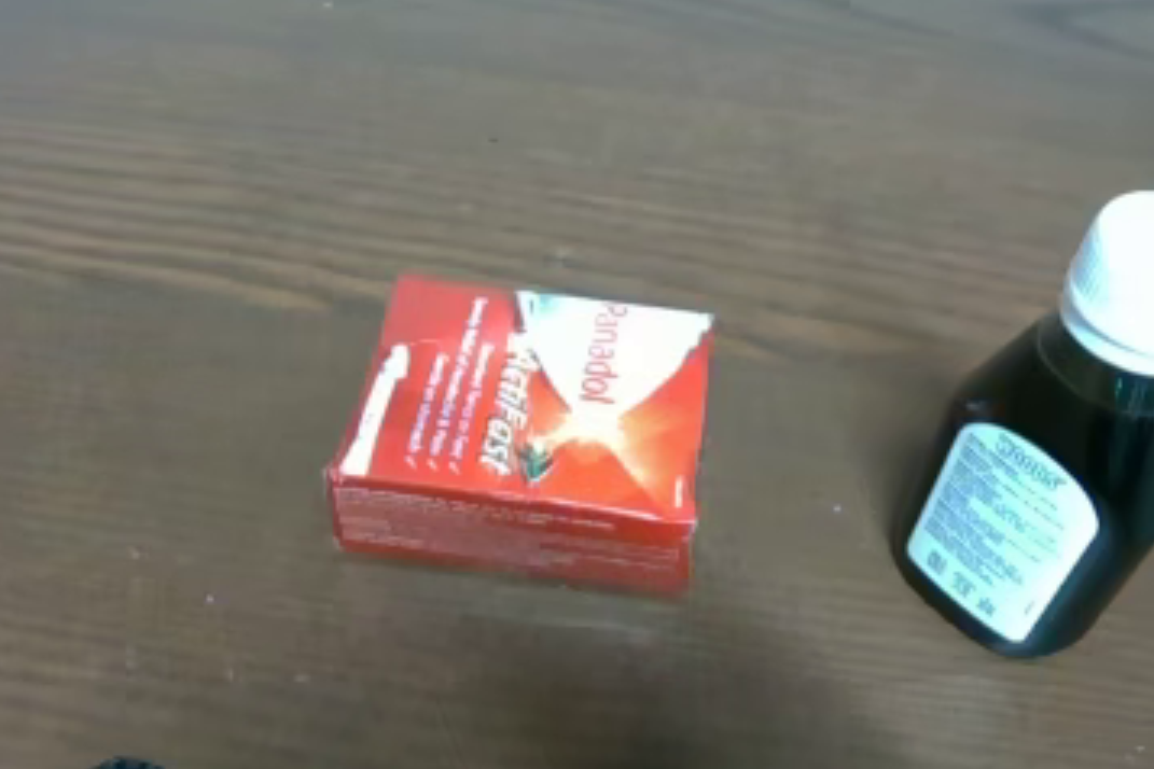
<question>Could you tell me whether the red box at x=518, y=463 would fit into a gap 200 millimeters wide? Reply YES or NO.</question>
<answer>YES</answer>
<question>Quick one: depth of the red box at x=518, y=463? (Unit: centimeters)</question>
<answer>24.3</answer>
